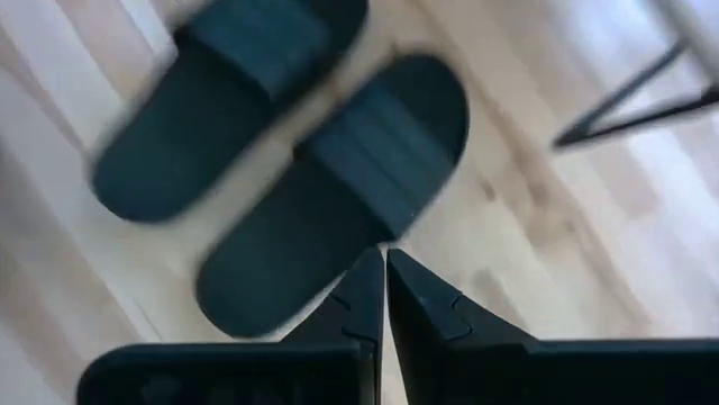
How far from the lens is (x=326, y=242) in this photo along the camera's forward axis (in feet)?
0.905

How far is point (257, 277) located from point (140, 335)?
112mm

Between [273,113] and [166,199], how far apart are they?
103mm

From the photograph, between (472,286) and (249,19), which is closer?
(249,19)

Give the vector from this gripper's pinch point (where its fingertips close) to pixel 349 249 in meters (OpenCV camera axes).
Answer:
(-0.016, 0.018, 0.170)

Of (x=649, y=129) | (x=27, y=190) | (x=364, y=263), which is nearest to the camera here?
(x=364, y=263)

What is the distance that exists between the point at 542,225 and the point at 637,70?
0.570 ft

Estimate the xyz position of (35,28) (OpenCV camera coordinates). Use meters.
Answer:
(-0.257, -0.137, 0.290)

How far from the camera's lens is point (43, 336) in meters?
0.281

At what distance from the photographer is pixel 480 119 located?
32.4cm

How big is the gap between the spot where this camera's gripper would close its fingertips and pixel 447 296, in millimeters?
35

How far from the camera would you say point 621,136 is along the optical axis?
337 millimetres

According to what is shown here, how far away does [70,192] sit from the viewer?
287mm

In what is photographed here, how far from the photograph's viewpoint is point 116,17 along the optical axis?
29.6cm

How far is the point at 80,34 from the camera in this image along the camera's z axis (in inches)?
11.52

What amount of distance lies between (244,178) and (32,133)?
0.552 feet

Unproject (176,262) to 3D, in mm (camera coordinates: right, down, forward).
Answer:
(-145, 49, 292)

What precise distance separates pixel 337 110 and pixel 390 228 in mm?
93

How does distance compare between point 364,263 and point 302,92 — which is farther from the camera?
point 302,92

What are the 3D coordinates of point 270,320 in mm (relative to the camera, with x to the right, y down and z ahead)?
(-65, 88, 272)

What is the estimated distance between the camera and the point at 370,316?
0.067m

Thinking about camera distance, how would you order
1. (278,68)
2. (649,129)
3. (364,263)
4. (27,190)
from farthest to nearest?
(649,129) → (27,190) → (278,68) → (364,263)

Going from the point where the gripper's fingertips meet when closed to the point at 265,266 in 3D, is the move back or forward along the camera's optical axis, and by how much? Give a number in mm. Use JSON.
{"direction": "forward", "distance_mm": 161}

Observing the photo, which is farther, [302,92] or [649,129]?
[649,129]

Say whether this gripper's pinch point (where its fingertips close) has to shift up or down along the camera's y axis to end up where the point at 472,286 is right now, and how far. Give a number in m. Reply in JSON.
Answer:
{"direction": "down", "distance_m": 0.055}

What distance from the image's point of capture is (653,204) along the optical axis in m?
0.339
